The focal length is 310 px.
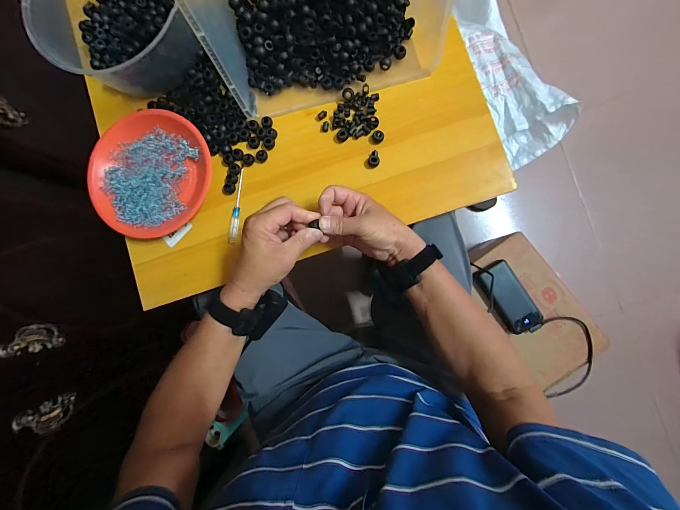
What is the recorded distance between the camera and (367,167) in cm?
47.1

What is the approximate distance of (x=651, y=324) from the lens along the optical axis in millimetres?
797

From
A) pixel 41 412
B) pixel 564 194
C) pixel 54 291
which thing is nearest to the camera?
pixel 41 412

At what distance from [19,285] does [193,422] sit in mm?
355

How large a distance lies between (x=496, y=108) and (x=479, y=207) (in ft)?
0.84

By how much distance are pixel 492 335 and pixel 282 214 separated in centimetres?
29.0

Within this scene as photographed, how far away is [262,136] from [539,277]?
25.31 inches

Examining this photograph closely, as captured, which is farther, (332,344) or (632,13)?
(632,13)

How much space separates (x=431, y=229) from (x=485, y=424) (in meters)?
0.27

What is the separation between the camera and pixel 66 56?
507 mm

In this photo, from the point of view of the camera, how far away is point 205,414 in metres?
0.38

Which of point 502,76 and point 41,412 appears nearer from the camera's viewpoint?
point 41,412

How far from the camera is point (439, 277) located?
38.8 centimetres

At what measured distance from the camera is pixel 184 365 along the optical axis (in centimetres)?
37.0

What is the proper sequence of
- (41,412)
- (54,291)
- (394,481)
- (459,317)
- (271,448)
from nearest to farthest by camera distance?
(394,481) → (271,448) → (459,317) → (41,412) → (54,291)

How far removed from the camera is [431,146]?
0.46 meters

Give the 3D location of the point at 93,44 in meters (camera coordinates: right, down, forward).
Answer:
(-0.386, -0.329, 0.485)

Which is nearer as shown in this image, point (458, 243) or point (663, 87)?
point (458, 243)

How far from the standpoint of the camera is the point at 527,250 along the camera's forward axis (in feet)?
2.27

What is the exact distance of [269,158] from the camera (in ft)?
1.58

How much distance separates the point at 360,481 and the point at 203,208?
415 millimetres

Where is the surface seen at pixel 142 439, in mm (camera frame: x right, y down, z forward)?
(-222, 207, 348)

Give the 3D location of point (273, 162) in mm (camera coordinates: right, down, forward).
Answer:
(-104, -144, 483)
